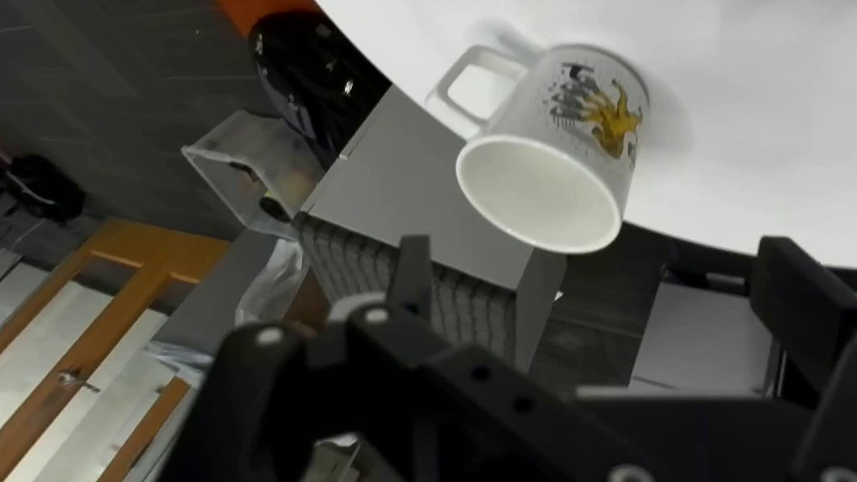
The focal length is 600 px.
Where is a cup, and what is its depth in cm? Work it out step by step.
Location: (539, 166)
Edges: (507, 232), (551, 49)
Size in pixels = √((551 - 507)² + (232 - 49)²) = 188 px
Real size ≈ 10.8 cm
Distance from the camera = focal length × real size / size in pixels = 600 × 10.8 / 188 = 34.5 cm
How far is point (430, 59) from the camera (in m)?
0.402
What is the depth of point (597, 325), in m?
2.322
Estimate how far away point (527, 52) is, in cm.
36.1
